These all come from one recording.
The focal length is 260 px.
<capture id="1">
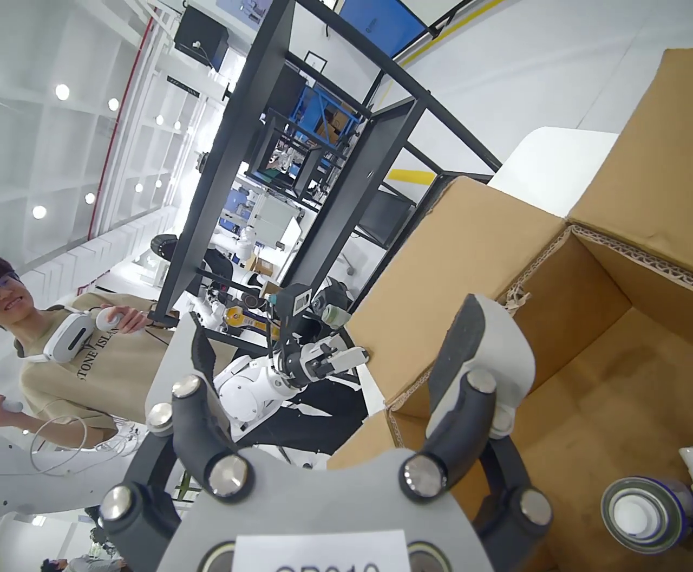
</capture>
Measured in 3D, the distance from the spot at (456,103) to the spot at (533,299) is 217.8 cm.
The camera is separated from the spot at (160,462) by 7.2 cm.
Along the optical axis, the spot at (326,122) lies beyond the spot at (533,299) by 300.9 cm.
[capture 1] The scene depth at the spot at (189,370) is 8.5 cm.
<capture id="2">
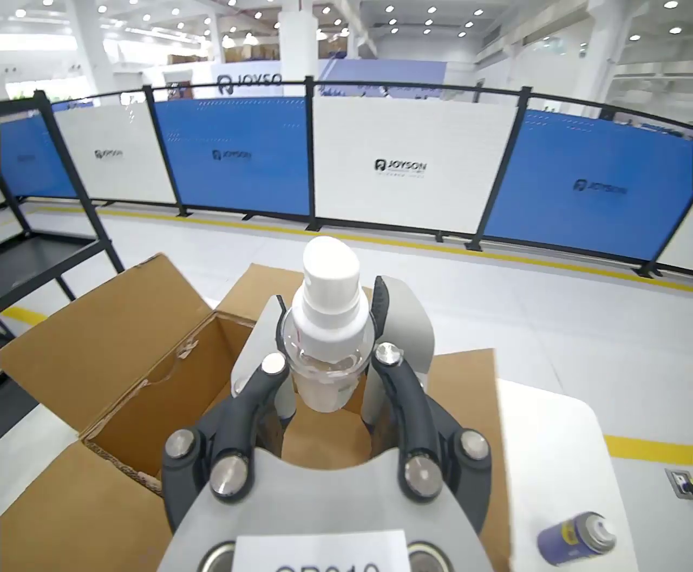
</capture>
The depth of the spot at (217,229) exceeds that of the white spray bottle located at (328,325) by 240.1 cm.
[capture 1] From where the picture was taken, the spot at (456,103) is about 180.4 cm away.
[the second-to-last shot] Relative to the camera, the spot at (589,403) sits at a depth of 25.1 cm.
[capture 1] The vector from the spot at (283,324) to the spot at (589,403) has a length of 36.6 cm.
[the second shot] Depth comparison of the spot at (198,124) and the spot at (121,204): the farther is the spot at (121,204).
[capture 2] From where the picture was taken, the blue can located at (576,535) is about 26.8 cm away.
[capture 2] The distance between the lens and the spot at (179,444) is 6.9 cm.
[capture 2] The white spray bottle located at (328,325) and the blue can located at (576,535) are 41.8 cm apart.
